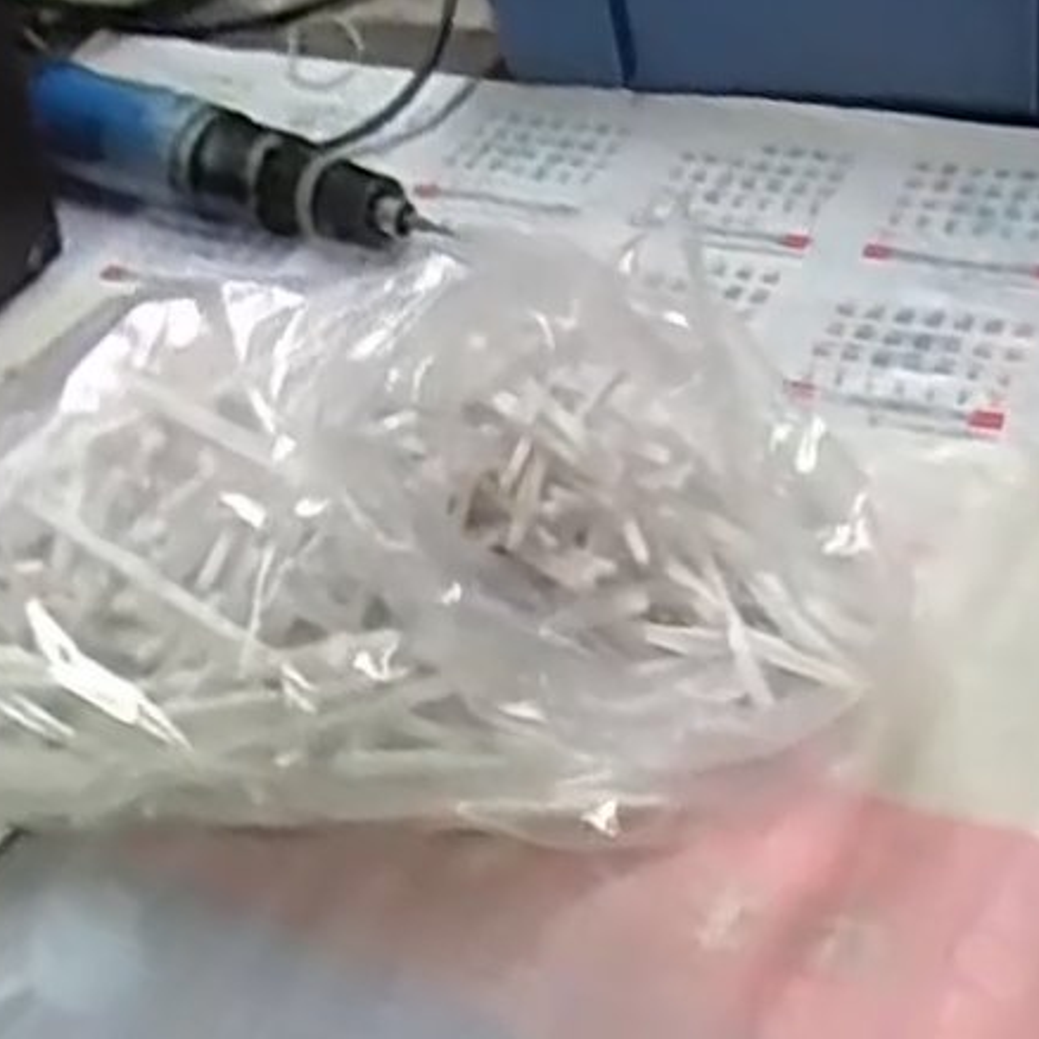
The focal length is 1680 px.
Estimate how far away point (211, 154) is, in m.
0.551
